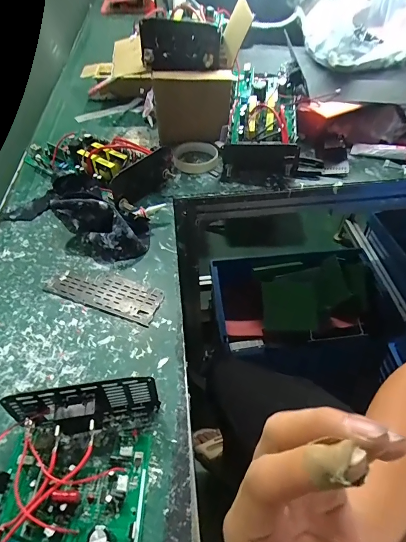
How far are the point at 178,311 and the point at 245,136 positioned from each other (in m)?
0.37

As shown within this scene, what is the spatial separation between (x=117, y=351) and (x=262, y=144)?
40.6 cm

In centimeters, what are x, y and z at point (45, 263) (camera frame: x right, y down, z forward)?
(-22.4, -1.0, 47.9)

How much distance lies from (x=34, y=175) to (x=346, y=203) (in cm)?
58.6

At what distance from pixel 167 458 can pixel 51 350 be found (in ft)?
0.59

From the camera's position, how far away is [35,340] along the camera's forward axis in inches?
15.72

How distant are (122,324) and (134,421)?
117mm

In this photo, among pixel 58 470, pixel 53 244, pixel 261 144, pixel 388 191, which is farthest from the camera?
pixel 388 191

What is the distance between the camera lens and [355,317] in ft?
3.45

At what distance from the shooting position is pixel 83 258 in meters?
0.49

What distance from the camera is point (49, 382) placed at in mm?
367

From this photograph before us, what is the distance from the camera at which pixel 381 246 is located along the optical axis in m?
1.24

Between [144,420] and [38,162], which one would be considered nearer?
[144,420]

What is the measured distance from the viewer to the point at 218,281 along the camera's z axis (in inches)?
42.83

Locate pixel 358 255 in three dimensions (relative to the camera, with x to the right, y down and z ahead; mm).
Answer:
(514, -50, 1112)

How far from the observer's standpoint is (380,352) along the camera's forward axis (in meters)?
0.93

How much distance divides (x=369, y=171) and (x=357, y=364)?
56.0 centimetres

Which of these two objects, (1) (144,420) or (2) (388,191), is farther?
(2) (388,191)

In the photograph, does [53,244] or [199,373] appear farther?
[199,373]

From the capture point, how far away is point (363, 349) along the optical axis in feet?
3.12

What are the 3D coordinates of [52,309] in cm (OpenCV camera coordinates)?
(-19.1, 4.8, 42.8)

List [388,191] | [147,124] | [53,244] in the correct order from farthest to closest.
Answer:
[147,124]
[388,191]
[53,244]

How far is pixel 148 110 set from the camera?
0.76m
